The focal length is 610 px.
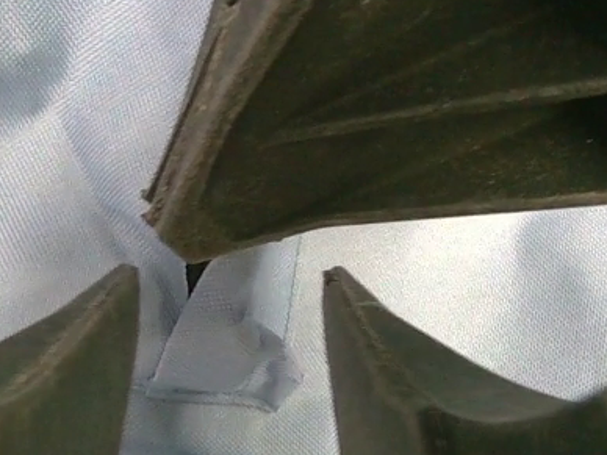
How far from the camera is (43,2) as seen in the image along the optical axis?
141 mm

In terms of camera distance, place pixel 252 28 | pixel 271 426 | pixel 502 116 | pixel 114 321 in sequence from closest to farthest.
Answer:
pixel 252 28, pixel 502 116, pixel 114 321, pixel 271 426

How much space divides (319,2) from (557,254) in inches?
6.00

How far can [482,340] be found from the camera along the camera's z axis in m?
0.190

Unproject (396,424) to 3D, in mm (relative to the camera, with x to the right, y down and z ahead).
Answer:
(11, 23, 73)

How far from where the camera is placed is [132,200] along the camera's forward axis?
0.156m

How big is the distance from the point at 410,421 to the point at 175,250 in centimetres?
5.8

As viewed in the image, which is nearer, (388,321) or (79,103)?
(388,321)

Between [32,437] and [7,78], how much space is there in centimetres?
10.0

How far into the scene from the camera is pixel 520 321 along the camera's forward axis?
0.194 meters

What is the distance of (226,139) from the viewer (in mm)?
88

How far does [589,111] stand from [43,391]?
0.086 meters

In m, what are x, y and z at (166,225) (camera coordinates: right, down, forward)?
(-0.024, 0.000, 0.105)

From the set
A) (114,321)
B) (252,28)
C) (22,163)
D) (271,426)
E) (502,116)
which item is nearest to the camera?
(252,28)

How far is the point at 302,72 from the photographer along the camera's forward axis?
0.081 m

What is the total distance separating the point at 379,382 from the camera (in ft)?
0.278

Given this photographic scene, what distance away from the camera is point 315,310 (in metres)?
0.175

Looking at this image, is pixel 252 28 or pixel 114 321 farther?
pixel 114 321

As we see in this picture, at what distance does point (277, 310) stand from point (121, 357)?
0.056 metres

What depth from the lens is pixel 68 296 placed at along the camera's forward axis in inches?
6.14

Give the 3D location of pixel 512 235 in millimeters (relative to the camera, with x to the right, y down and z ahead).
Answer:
(65, 2, 196)

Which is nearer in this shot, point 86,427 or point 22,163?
point 86,427

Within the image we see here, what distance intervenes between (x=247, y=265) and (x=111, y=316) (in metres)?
0.056
